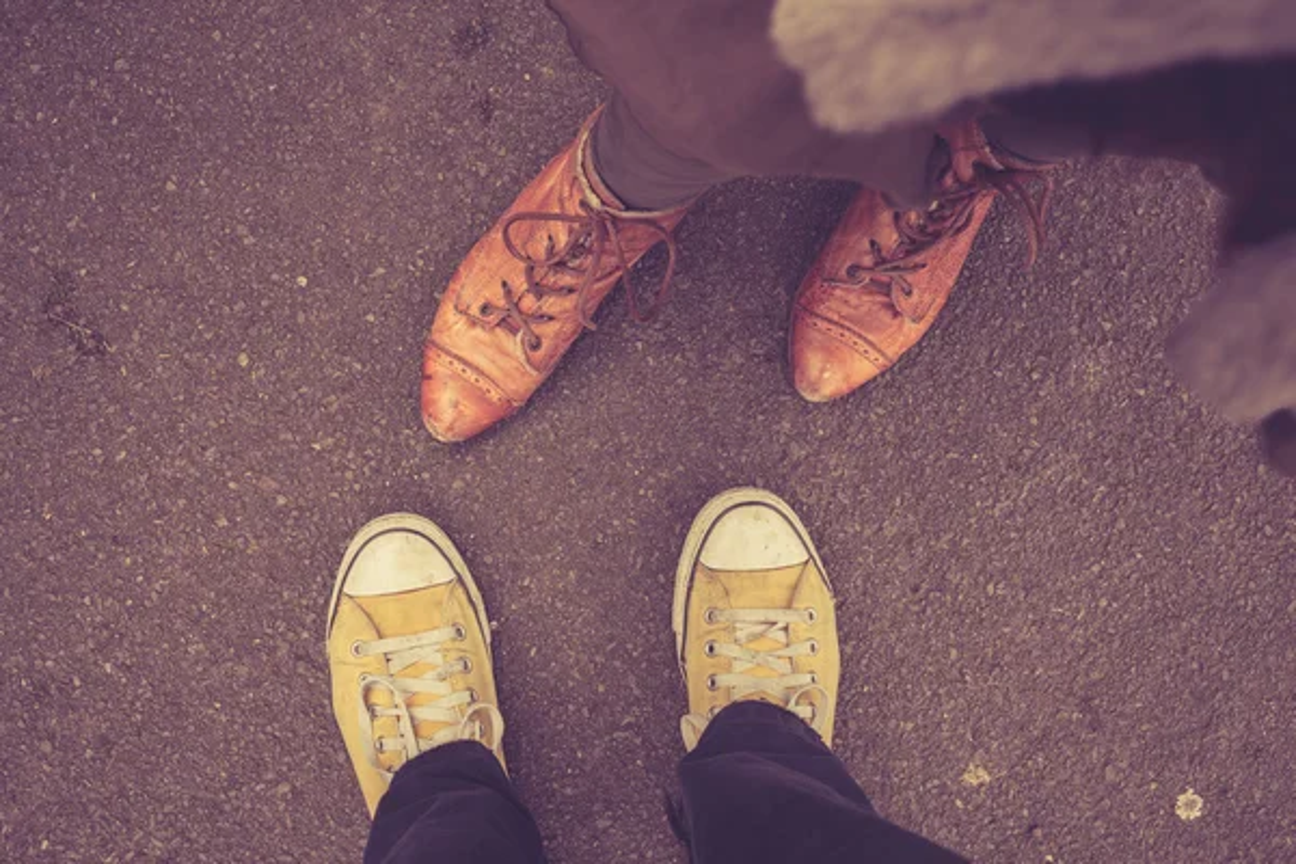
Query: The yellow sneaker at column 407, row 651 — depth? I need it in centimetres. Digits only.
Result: 65.5
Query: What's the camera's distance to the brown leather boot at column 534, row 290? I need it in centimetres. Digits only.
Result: 60.8
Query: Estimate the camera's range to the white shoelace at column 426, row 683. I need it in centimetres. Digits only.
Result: 65.1
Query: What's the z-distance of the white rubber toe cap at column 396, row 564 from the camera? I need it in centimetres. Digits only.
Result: 64.7
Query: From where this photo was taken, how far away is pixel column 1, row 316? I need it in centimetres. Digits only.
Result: 64.5
